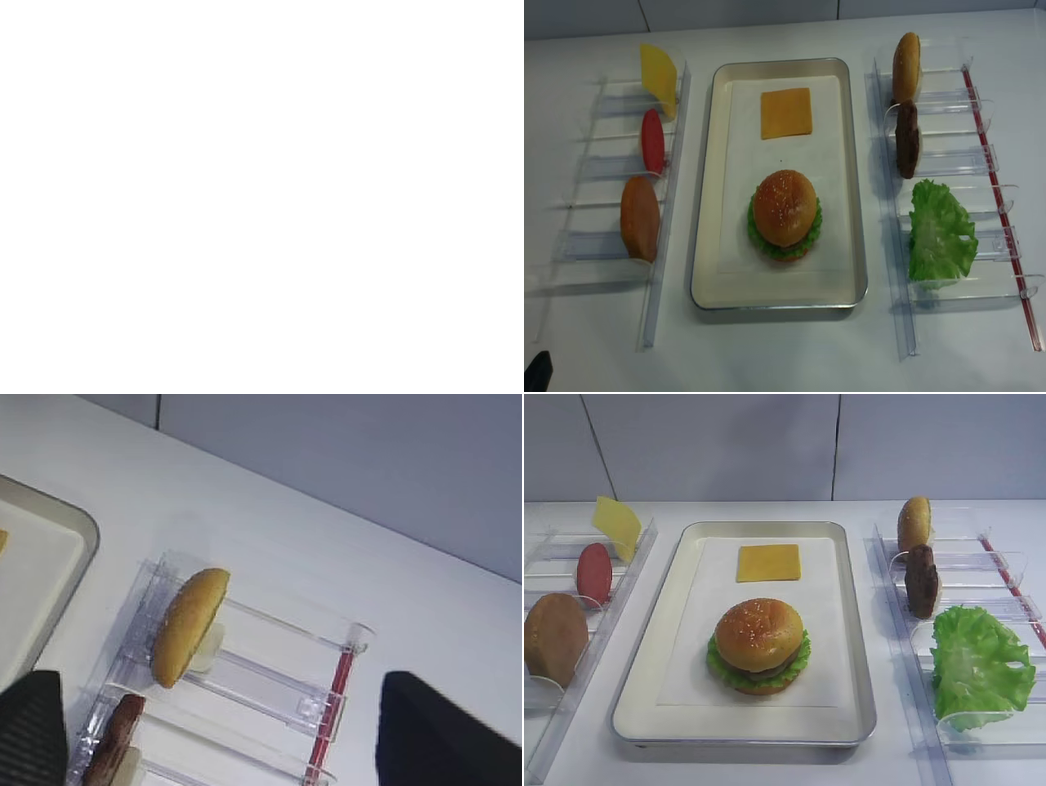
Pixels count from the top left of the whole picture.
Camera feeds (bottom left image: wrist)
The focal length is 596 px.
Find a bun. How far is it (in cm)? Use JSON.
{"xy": [189, 626], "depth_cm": 39.0}
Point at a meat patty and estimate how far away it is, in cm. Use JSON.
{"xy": [107, 762], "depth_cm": 35.5}
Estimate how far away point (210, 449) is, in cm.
54.7
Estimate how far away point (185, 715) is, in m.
0.463
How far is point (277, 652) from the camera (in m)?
0.493
